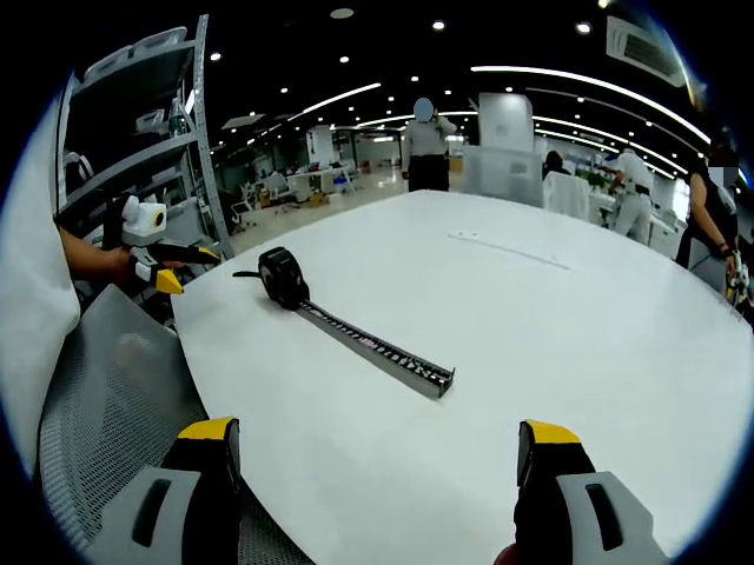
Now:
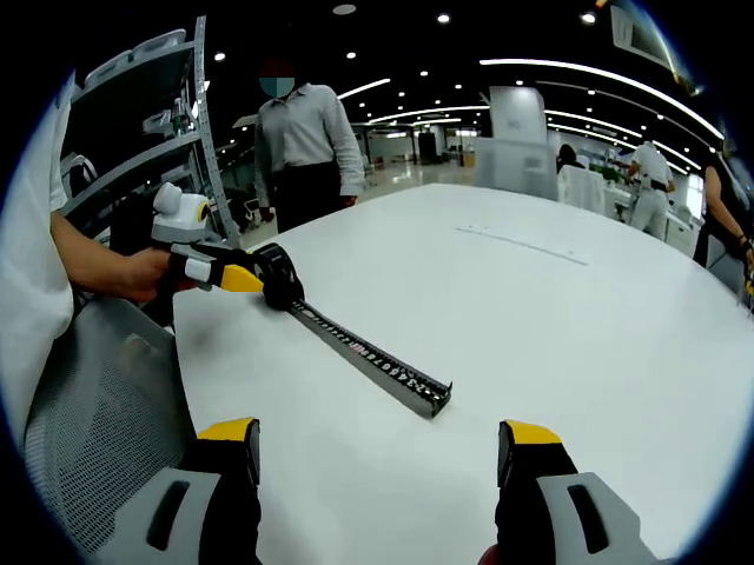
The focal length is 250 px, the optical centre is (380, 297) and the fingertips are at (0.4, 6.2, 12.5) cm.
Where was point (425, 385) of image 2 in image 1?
[431, 372]
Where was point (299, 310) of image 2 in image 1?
[307, 309]
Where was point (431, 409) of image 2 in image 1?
[438, 391]
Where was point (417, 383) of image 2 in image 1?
[424, 370]
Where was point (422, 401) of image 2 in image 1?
[429, 385]
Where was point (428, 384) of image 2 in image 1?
[433, 370]
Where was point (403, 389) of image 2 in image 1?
[411, 375]
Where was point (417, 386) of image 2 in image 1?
[424, 372]
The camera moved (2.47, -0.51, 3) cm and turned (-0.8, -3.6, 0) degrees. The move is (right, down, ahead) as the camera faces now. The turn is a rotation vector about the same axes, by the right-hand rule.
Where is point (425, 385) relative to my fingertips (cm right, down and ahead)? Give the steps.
In image 1: (431, 372)
Lens distortion: small
With the camera's turn undone = (431, 372) rotated by (0.8, 3.6, 0) degrees = (447, 369)
Disparity in x = 447 - 425 = 22 px
Pixels from centre = 447 - 380 = 67 px
Depth = (focal length * move right - pixels from centre * move ahead) / disparity = (250 * 2.47 - 67 * 3) / 22 = (617.5 - 201) / 22 = 416.5 / 22 = 18.9 cm
Right of the camera ≈ 3.7 cm
Down from the camera ≈ 7.1 cm
Offset = (right, down, depth) - fingertips = (3.7, 7.1, 18.9) - (0.4, 6.2, 12.5) = (3.3, 0.9, 6.4) cm
Is that point where the fingertips would close? no
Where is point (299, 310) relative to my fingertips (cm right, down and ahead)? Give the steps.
In image 1: (307, 309)
Lens distortion: small
With the camera's turn undone = (307, 309) rotated by (0.8, 3.6, 0) degrees = (324, 305)
Disparity in x = 324 - 299 = 25 px
Pixels from centre = 324 - 380 = -56 px
Depth = (focal length * move right - pixels from centre * move ahead) / disparity = (250 * 2.47 - (-56) * 3) / 25 = (617.5 - (-168)) / 25 = 785.5 / 25 = 31.4 cm
Right of the camera ≈ -10.5 cm
Down from the camera ≈ 1.7 cm
Offset = (right, down, depth) - fingertips = (-10.5, 1.7, 31.4) - (0.4, 6.2, 12.5) = (-10.9, -4.5, 18.9) cm
Is that point where the fingertips would close? no
